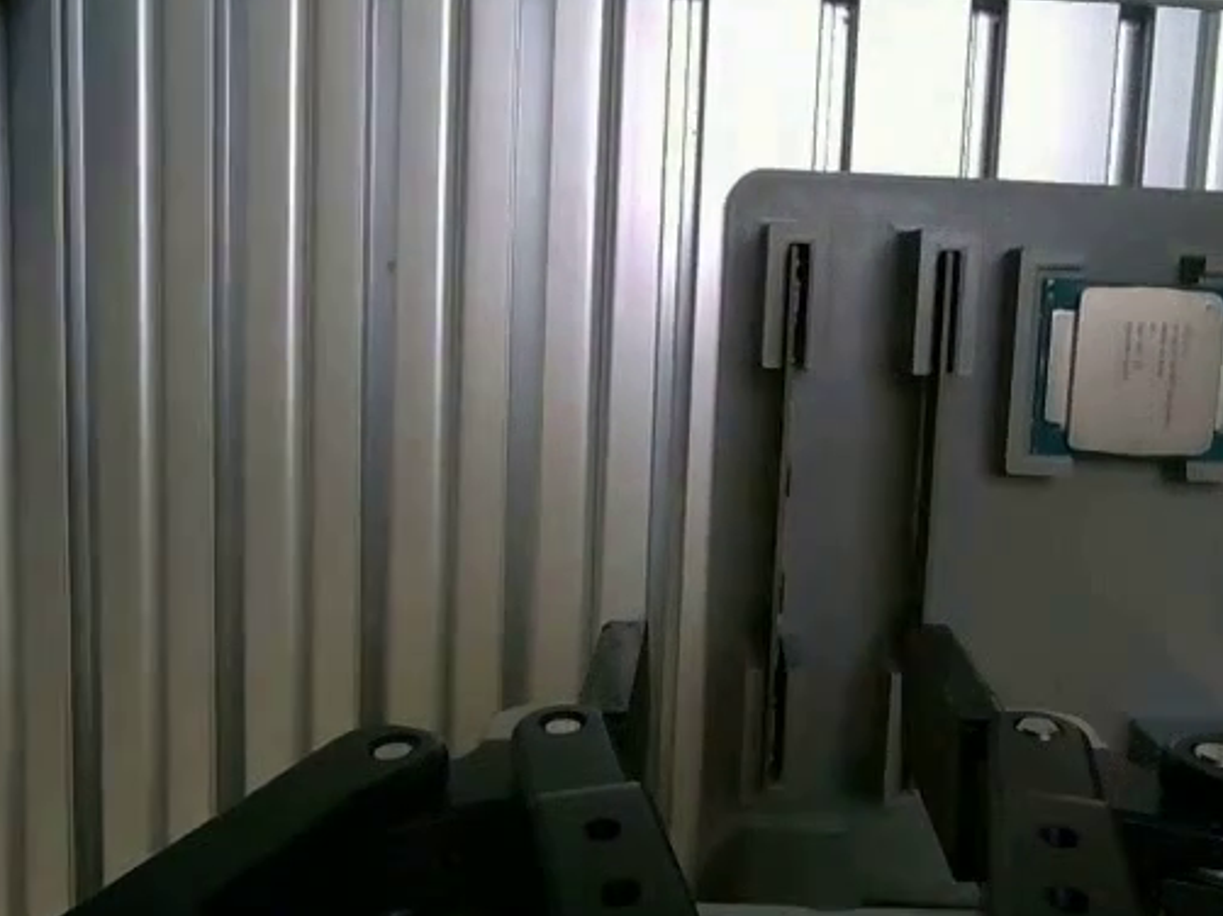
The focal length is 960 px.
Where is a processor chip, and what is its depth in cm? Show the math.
Location: (1146, 342)
Edge pixels: (1143, 453), (1150, 287)
Size in pixels = √((1150 - 1143)² + (453 - 287)²) = 166 px
Physical size ≈ 4.2 cm
Distance from the camera = focal length · physical size / size in pixels = 960 · 4.2 / 166 = 24.3 cm
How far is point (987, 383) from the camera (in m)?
0.252
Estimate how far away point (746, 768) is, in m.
0.257
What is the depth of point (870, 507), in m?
0.254
